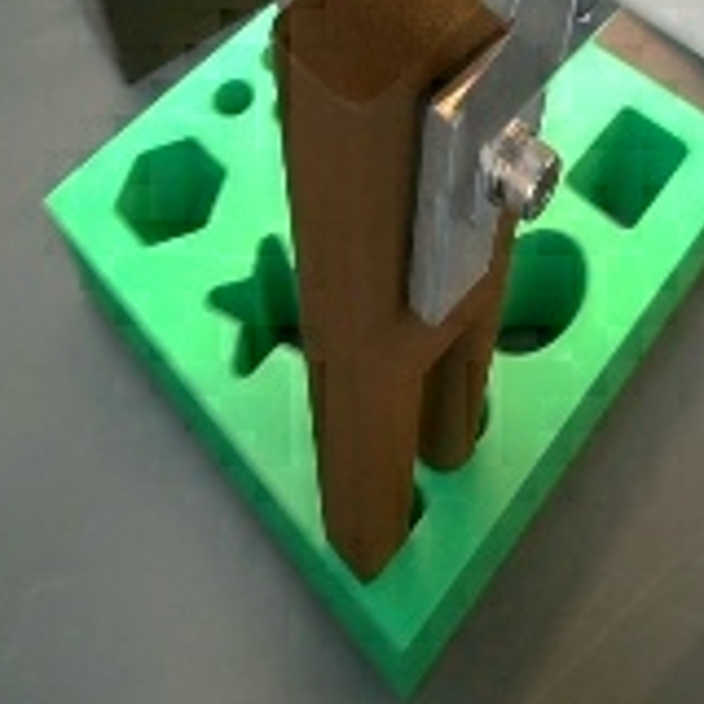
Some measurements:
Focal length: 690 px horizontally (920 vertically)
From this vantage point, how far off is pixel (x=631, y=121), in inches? 12.7 in.
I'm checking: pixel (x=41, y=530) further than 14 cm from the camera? Yes.
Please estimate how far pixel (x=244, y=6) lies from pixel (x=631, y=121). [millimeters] 256 mm.
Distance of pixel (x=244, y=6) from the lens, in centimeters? 45.4 cm.
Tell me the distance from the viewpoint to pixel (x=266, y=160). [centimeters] 32.3 cm.
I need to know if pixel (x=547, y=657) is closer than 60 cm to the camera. Yes.
